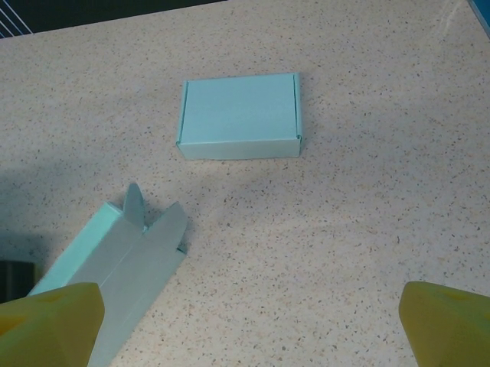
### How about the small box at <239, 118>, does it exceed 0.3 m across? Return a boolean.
false

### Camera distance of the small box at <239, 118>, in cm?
about 36.9 cm

